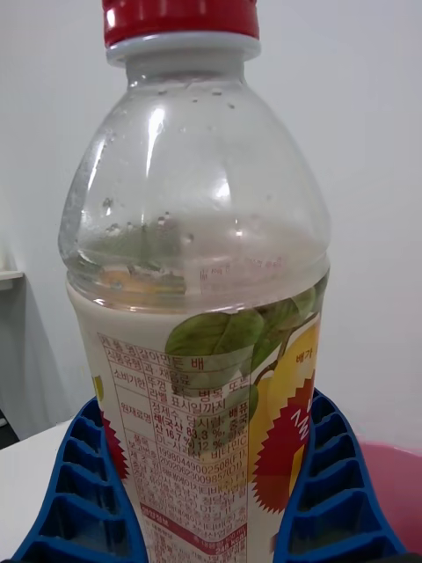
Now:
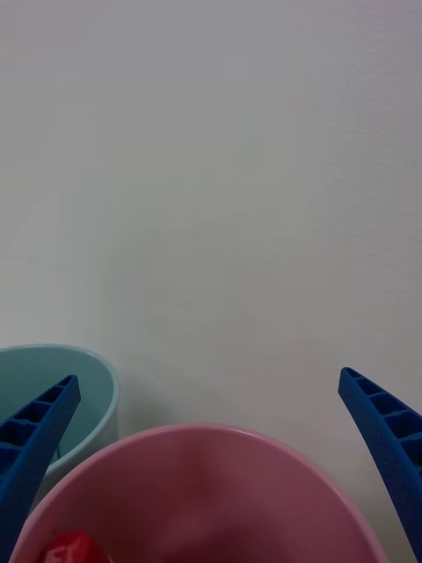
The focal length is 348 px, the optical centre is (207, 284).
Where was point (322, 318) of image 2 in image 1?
out of view
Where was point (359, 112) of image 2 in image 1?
out of view
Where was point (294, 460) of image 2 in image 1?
out of view
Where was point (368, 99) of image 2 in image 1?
out of view
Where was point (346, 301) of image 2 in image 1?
out of view
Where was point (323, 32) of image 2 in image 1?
out of view
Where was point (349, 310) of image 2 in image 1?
out of view
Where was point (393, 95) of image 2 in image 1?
out of view
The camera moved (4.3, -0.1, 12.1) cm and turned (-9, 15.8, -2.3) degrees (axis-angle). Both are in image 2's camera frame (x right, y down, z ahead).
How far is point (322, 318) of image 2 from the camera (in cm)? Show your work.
In image 1: out of view, so can't triangulate
Depth ≈ 26.5 cm
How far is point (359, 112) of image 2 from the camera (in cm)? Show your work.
In image 1: out of view, so can't triangulate
Depth ≈ 22.1 cm
